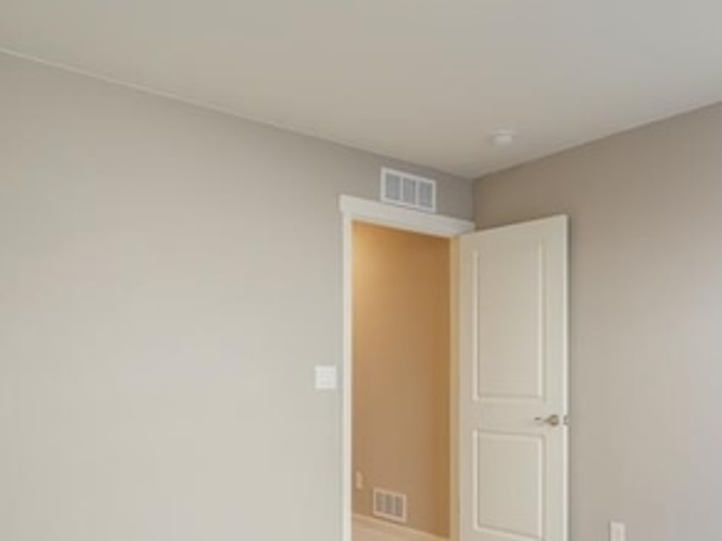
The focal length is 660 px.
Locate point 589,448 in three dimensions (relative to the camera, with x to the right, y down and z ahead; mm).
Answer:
(1271, 985, 3393)

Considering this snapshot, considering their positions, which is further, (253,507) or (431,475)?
(431,475)

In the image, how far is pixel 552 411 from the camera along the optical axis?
3578mm

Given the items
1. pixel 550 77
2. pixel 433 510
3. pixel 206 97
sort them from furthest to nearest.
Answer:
pixel 433 510 → pixel 206 97 → pixel 550 77

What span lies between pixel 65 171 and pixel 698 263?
2.85 meters

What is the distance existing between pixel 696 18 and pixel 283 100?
186 cm

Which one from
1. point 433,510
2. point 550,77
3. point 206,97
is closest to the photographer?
point 550,77

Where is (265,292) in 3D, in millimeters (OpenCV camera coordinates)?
(-451, 139, 3577)

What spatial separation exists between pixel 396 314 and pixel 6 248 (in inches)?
103

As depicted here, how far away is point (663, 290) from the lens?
312cm

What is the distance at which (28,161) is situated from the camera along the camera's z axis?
311 centimetres

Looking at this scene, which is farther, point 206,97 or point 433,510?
point 433,510

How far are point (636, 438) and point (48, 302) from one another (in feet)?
9.10

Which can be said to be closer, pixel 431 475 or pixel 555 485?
pixel 555 485

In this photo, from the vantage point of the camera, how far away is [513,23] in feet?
8.25

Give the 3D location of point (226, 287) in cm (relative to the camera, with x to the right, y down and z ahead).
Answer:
(-62, 11, 347)

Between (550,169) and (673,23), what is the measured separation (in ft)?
5.02

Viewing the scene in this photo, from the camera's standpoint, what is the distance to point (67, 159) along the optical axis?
10.5ft

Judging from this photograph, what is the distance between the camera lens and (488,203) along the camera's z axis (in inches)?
170

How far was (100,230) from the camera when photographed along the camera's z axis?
10.5ft

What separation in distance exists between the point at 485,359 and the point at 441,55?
1.92 metres

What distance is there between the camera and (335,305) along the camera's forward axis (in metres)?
3.77

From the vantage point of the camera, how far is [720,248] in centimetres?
289
